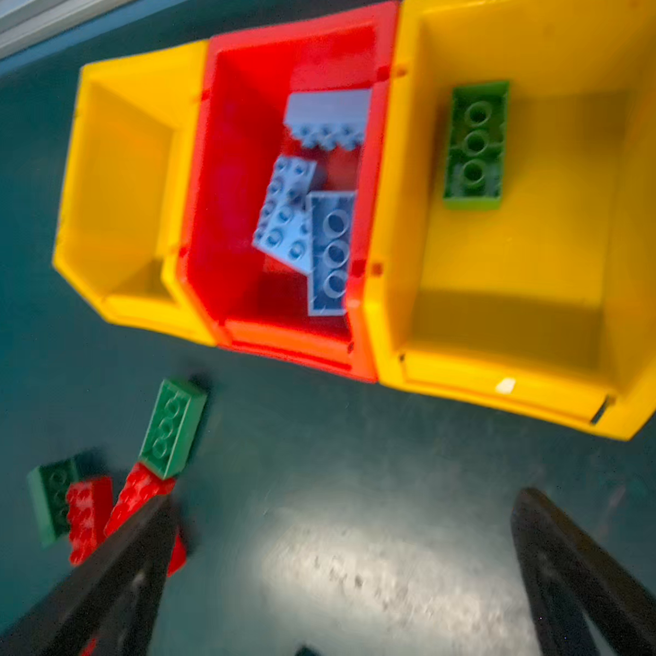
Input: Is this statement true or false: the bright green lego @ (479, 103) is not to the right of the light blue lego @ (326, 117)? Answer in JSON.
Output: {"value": "false"}
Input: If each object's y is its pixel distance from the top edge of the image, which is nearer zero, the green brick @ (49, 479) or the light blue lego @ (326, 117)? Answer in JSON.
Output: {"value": "the light blue lego"}
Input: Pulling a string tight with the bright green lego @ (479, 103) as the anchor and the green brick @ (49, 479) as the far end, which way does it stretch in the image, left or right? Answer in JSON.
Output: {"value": "left"}
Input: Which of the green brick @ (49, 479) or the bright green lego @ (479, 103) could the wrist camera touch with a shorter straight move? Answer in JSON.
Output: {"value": "the bright green lego"}
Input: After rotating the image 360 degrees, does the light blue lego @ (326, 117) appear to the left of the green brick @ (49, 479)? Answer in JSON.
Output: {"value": "no"}
